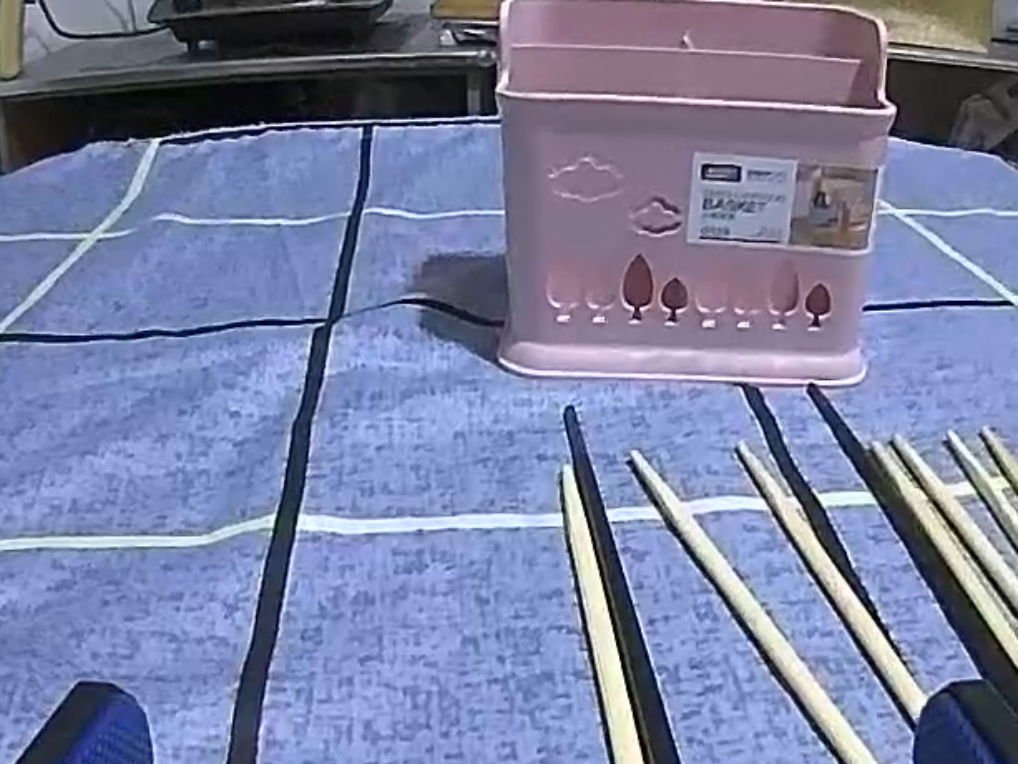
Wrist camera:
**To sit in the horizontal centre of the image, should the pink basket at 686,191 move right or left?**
Left.

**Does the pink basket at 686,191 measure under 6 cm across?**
No.

